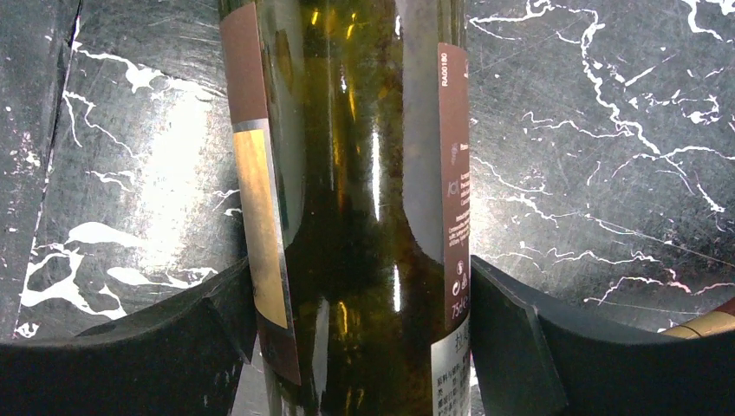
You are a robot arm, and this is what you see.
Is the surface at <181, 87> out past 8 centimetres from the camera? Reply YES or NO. YES.
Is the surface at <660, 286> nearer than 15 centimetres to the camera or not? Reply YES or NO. NO.
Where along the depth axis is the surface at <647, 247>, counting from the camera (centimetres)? 20.9 centimetres.
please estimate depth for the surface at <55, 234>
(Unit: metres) It's roughly 0.144 metres from the lens.
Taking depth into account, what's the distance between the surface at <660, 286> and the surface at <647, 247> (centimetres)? approx 2.8 centimetres
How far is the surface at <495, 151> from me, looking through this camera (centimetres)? Depth: 17.8 centimetres.
